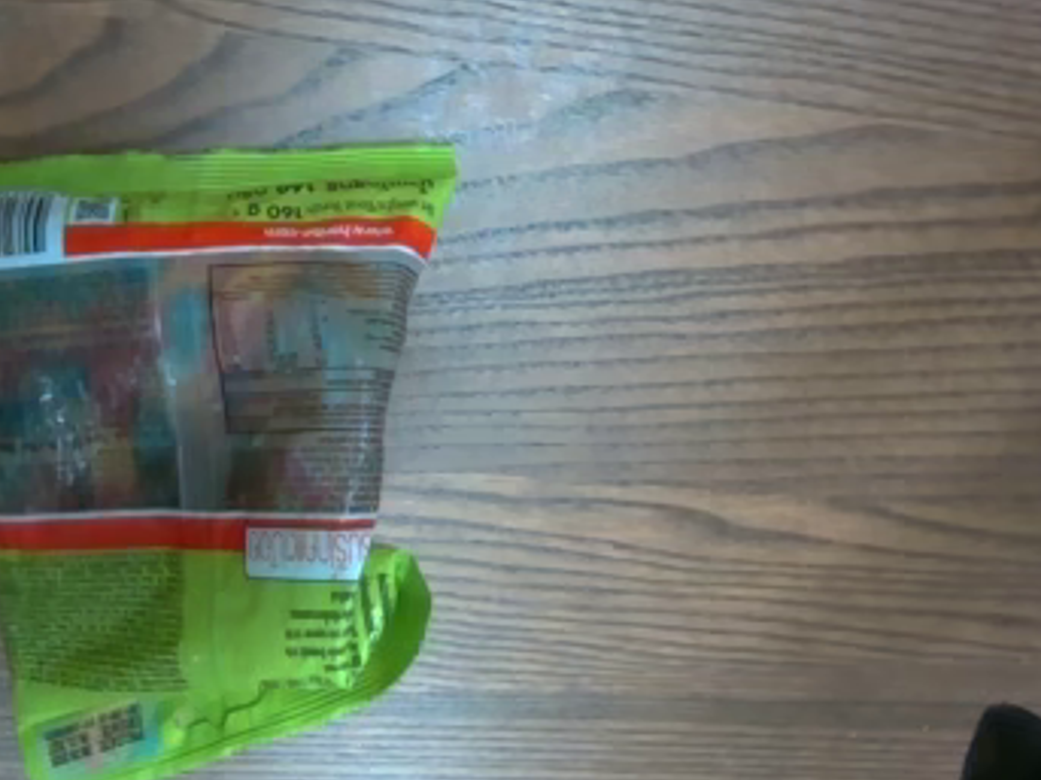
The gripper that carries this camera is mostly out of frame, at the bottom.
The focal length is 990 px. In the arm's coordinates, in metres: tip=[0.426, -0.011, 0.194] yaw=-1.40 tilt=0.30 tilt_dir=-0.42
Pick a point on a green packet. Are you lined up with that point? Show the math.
Green packet: pixel (171, 289)
Spot straight below the gripper: (314, 424)
Error right in the image ≈ -0.033 m
Error up in the image ≈ 0.031 m
Image right, in the arm's axes = (cos(yaw), sin(yaw)) = (cos(-1.40), sin(-1.40)) = (0.170, -0.985)
Image up, in the arm's axes = (-sin(yaw), cos(yaw)) = (0.985, 0.170)
Move = error right × image right + error up × image up = -0.033 × (0.170, -0.985) + 0.031 × (0.985, 0.170) = (0.025, 0.038) m
New position = tip + move = (0.426, -0.011) + (0.025, 0.038) = (0.451, 0.027) m
Distance to move = √(0.025² + 0.038²) = 0.045 m
Lined up (within 0.02 m)? 0.045 ≥ 0.02, so no
